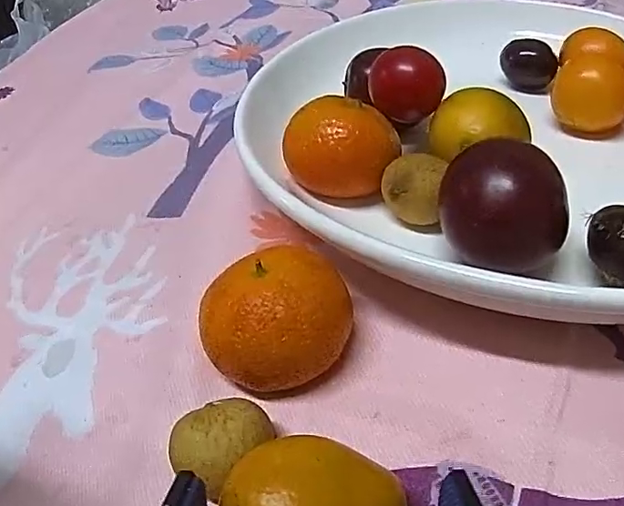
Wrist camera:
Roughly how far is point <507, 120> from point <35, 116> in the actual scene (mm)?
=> It's about 319 mm.
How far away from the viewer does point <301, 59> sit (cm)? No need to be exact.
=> Somewhere near 27 cm.
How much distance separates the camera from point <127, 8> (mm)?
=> The camera is 510 mm from point <127, 8>.
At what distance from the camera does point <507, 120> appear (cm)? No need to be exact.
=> It's roughly 18 cm from the lens.
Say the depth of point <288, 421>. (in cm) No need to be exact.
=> 15 cm, roughly.
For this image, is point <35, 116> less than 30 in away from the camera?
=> yes
